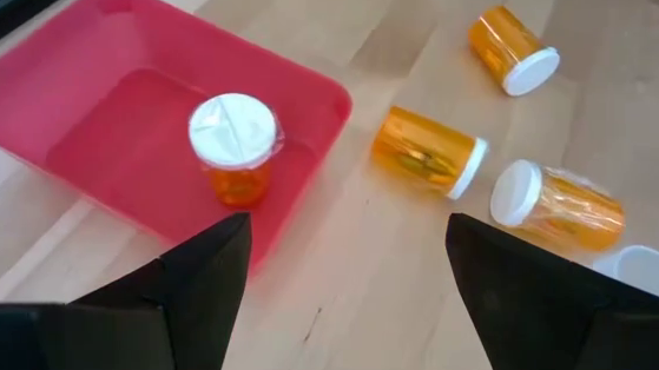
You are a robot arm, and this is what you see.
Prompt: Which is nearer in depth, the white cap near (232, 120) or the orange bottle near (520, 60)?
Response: the white cap

